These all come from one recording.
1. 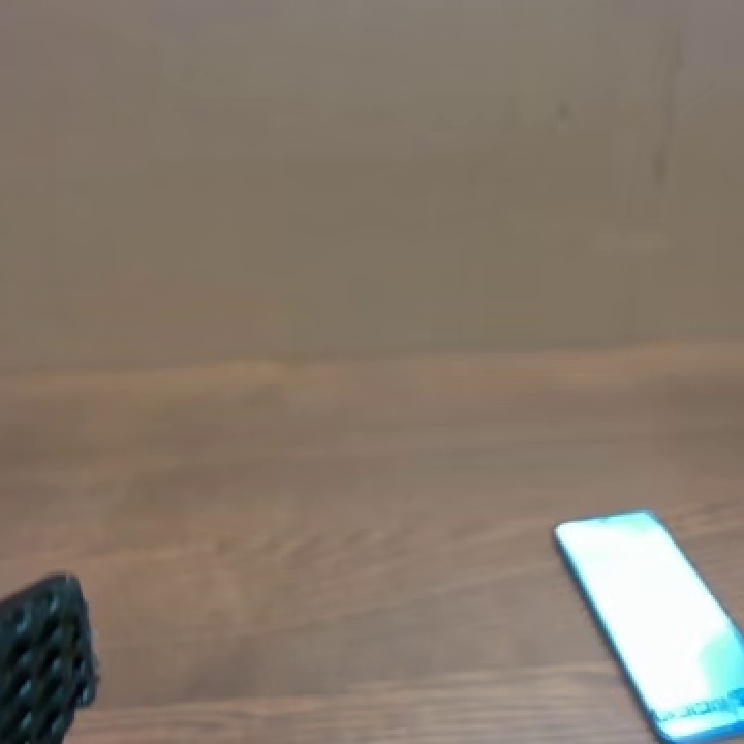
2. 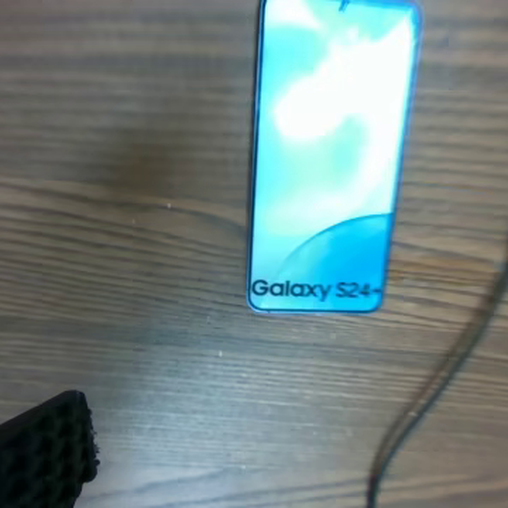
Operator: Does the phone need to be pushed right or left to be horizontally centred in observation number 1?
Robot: left
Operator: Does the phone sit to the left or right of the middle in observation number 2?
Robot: right
